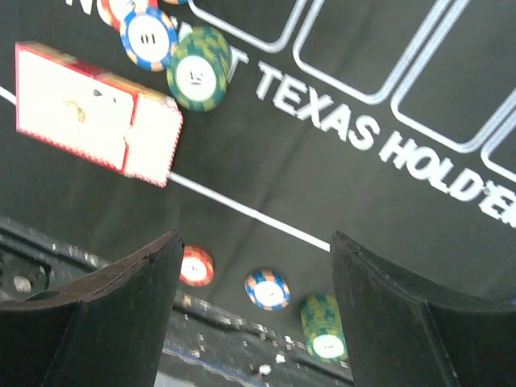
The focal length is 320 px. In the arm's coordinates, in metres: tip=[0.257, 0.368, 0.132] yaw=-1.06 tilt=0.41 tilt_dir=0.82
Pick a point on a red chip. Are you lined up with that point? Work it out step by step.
Red chip: at (197, 261)
Spot straight below the gripper: (276, 155)
Error right in the picture ≈ -0.072 m
Error up in the picture ≈ -0.109 m
Picture right, in the arm's axes = (cos(yaw), sin(yaw)) = (cos(-1.06), sin(-1.06)) = (0.489, -0.872)
Picture up, in the arm's axes = (-sin(yaw), cos(yaw)) = (0.872, 0.489)
Move = error right × picture right + error up × picture up = -0.072 × (0.489, -0.872) + (-0.109) × (0.872, 0.489) = (-0.130, 0.009) m
Target = tip + move = (0.257, 0.368) + (-0.130, 0.009) = (0.127, 0.377) m
Length of the move = √((-0.130)² + 0.009²) = 0.130 m
Lined up (within 0.02 m)? 0.130 ≥ 0.02, so no
